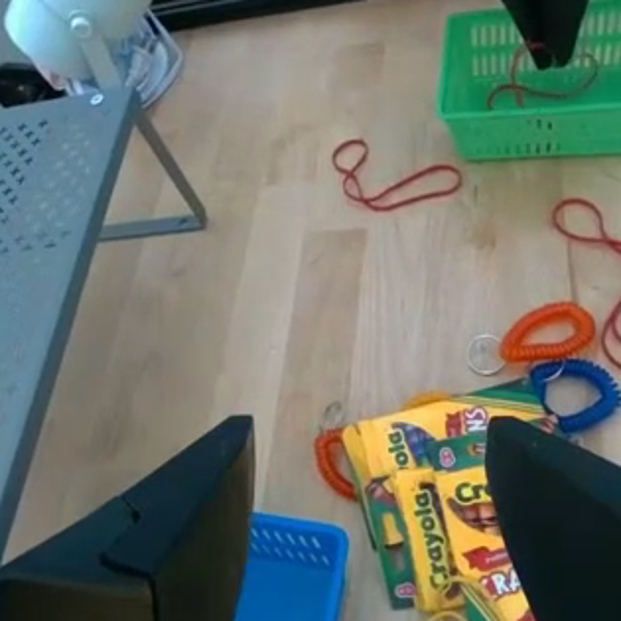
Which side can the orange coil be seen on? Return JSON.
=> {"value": "right"}
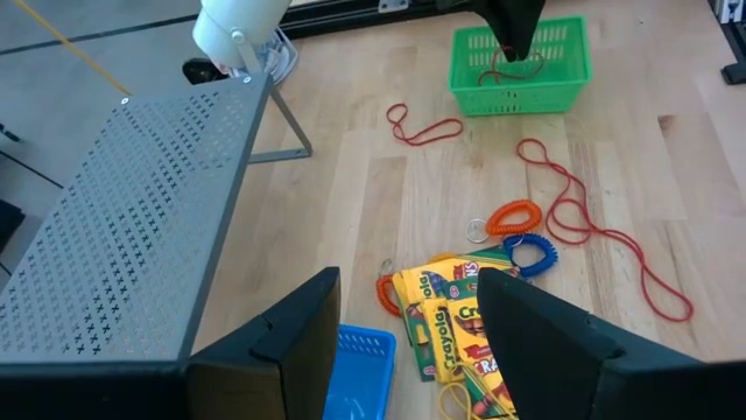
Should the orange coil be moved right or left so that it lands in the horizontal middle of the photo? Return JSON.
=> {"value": "left"}
